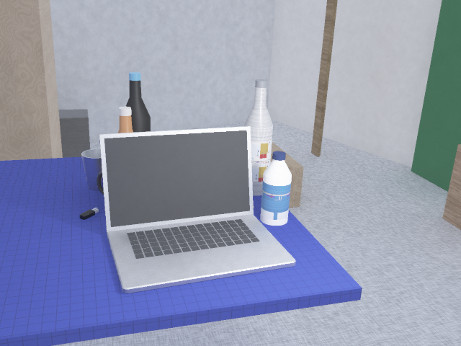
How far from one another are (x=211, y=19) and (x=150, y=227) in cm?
375.2

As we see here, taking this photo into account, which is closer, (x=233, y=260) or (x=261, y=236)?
(x=233, y=260)

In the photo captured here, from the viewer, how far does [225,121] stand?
497.1 cm

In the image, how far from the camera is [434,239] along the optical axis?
9.076 ft

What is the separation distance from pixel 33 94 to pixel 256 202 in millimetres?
1238

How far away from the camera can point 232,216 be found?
3.787 feet

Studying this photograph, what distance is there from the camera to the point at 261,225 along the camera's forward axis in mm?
1118

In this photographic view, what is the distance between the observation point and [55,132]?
8.069ft

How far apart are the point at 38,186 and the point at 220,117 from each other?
3682mm

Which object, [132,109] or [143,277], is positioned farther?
[132,109]

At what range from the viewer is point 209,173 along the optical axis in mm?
1124

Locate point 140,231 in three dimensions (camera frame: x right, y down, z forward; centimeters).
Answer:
(-19.4, 12.7, 106.1)

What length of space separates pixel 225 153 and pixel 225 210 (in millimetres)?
133

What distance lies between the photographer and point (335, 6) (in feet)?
12.09

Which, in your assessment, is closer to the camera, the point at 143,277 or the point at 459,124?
the point at 143,277

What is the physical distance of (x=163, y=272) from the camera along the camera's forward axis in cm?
91.6

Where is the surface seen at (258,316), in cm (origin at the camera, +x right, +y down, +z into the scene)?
(11.9, 59.7, 204.5)
